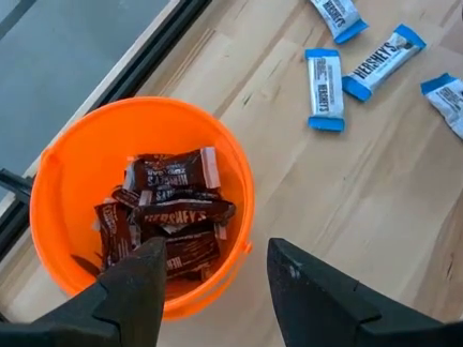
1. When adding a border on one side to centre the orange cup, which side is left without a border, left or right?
right
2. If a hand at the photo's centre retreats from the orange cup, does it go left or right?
right
